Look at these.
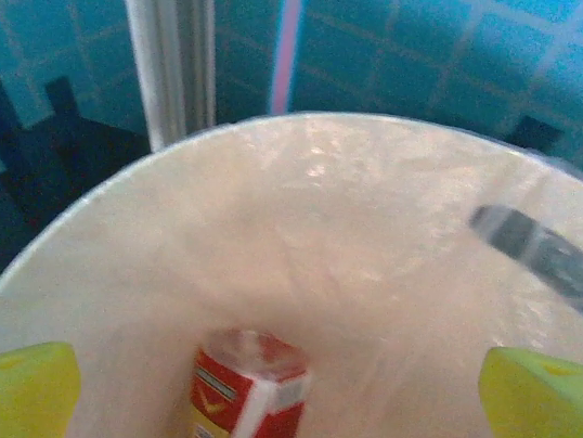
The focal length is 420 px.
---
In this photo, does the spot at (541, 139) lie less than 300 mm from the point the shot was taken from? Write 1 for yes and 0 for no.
1
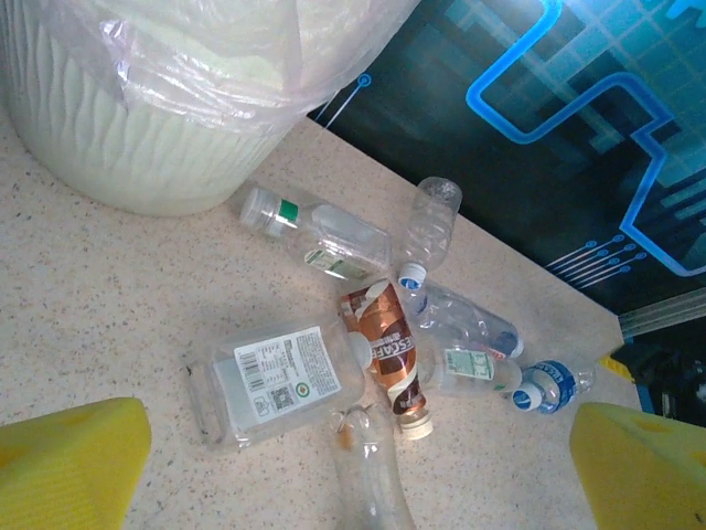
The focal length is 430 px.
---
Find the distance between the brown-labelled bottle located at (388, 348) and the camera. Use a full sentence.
Relative to the camera, the brown-labelled bottle located at (388, 348) sits at a depth of 426 mm.
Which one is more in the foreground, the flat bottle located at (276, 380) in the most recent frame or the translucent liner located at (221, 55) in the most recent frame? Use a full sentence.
Looking at the flat bottle located at (276, 380) in the most recent frame and the translucent liner located at (221, 55) in the most recent frame, the camera sits closer to the translucent liner.
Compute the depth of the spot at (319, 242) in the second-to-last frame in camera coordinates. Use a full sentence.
The distance between the camera and the spot at (319, 242) in the second-to-last frame comes out to 228 mm.
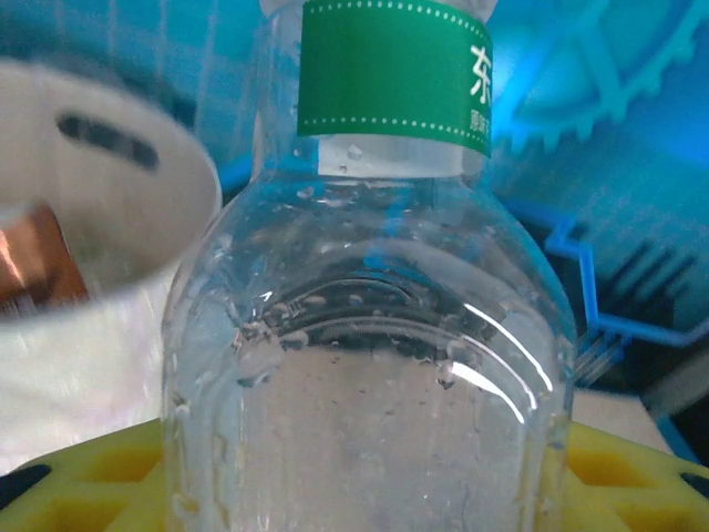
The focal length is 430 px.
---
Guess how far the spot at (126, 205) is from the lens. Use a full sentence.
Looking through the camera, the spot at (126, 205) is about 383 mm away.
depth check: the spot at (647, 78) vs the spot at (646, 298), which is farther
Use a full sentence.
Between the spot at (647, 78) and the spot at (646, 298), the one lying at greater depth is the spot at (646, 298).
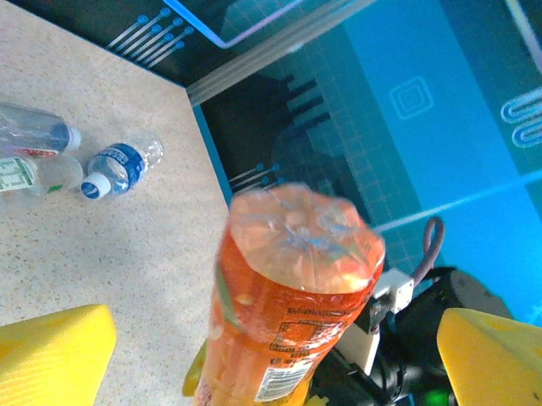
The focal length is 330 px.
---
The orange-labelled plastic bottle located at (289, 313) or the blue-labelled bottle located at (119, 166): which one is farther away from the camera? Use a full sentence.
For the orange-labelled plastic bottle located at (289, 313) versus the blue-labelled bottle located at (119, 166), the deeper object is the blue-labelled bottle.
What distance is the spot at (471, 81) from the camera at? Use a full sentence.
The depth at the spot at (471, 81) is 666 mm.
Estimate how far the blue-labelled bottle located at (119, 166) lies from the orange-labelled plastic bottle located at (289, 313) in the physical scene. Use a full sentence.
The Euclidean distance from the orange-labelled plastic bottle located at (289, 313) to the blue-labelled bottle located at (119, 166) measures 402 mm.
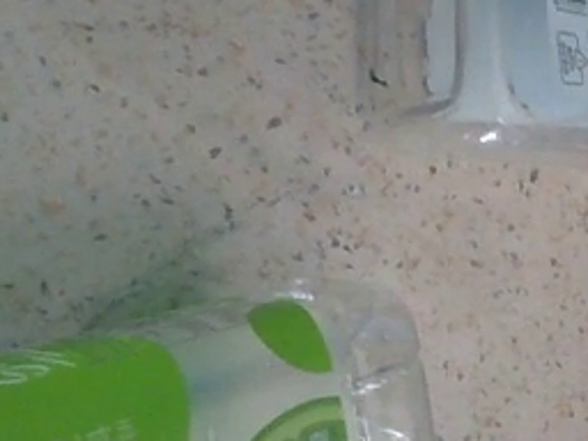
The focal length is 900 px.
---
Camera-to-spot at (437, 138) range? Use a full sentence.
The camera is separated from the spot at (437, 138) by 238 mm.
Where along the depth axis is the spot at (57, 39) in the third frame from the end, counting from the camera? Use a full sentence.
Along the camera's viewing axis, the spot at (57, 39) in the third frame from the end is 350 mm out.
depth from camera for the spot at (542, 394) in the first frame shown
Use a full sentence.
The distance between the camera and the spot at (542, 394) in the first frame shown comes out to 74 mm.
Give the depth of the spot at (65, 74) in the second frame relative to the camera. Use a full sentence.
From the lens, the spot at (65, 74) in the second frame is about 260 mm away.
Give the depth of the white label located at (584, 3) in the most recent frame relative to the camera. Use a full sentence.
The distance between the lens and the white label located at (584, 3) in the most recent frame is 226 mm.
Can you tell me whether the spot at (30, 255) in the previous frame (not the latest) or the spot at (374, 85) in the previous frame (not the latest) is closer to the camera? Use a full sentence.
Between the spot at (30, 255) in the previous frame (not the latest) and the spot at (374, 85) in the previous frame (not the latest), the lens is nearest to the spot at (30, 255) in the previous frame (not the latest).
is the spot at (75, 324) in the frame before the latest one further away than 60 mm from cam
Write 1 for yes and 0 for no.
1
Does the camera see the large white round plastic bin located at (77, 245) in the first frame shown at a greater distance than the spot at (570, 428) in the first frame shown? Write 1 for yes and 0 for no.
1
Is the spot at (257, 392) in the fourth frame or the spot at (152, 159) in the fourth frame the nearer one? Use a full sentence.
Of the two, the spot at (257, 392) in the fourth frame and the spot at (152, 159) in the fourth frame, the one nearest the camera is the spot at (257, 392) in the fourth frame.
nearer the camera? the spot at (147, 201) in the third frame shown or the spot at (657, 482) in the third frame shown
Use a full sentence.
When the spot at (147, 201) in the third frame shown and the spot at (657, 482) in the third frame shown are compared by distance to the camera, the closer is the spot at (657, 482) in the third frame shown.
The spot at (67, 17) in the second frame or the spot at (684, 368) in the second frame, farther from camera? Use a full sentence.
As for the spot at (67, 17) in the second frame and the spot at (684, 368) in the second frame, the farther away is the spot at (684, 368) in the second frame.
